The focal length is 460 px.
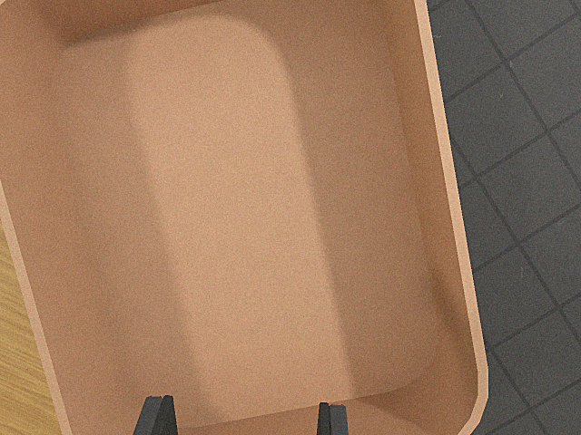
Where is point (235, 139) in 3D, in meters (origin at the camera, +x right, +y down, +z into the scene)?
(-0.027, -0.039, 0.230)

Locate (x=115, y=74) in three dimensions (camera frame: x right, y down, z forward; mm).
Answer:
(-86, -70, 228)

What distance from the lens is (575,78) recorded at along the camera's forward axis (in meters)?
0.23

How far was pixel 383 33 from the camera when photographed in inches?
8.75

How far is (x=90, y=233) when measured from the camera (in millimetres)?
238

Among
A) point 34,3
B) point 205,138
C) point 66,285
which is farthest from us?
point 205,138

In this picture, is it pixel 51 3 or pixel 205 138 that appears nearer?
pixel 51 3

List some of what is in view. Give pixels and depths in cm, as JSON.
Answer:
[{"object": "bin", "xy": [238, 215], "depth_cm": 23.5}]

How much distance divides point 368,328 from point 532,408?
9.9cm

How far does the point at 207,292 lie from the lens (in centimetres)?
24.0

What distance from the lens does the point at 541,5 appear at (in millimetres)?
222

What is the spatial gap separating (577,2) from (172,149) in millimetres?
208

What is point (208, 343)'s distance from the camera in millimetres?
243

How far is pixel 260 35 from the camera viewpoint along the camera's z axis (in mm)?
224

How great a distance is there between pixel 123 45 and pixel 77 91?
33 millimetres

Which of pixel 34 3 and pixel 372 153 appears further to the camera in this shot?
pixel 372 153

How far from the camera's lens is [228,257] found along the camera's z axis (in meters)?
0.24

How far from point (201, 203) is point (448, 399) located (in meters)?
0.15
